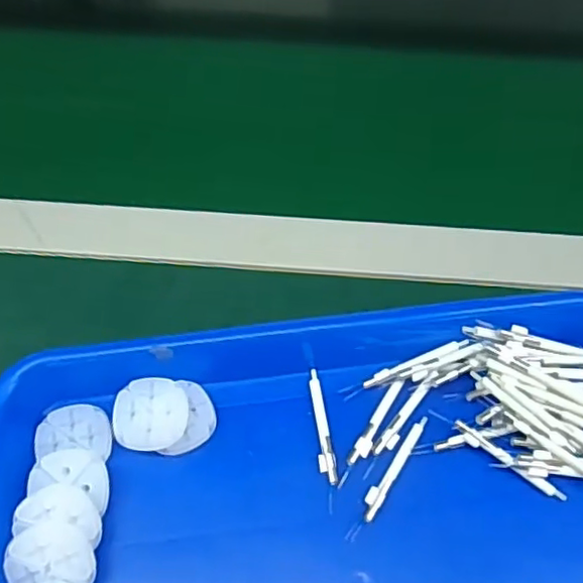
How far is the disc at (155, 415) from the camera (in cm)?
30.1
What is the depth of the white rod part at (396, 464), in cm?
30.1
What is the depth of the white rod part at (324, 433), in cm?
31.1
